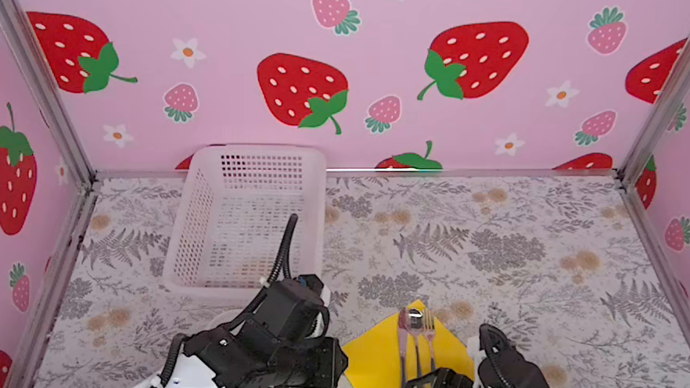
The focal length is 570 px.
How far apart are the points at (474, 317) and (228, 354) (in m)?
0.562
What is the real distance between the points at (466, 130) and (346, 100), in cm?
26.5
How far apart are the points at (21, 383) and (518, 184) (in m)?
1.033
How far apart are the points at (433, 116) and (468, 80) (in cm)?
10.2
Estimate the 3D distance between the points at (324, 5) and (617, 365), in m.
0.792
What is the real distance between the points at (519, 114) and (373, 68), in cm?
33.1
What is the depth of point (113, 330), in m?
0.999
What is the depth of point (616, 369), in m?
0.954
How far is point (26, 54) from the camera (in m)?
1.013
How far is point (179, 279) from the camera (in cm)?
99.2
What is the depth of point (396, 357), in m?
0.966
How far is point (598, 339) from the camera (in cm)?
99.1
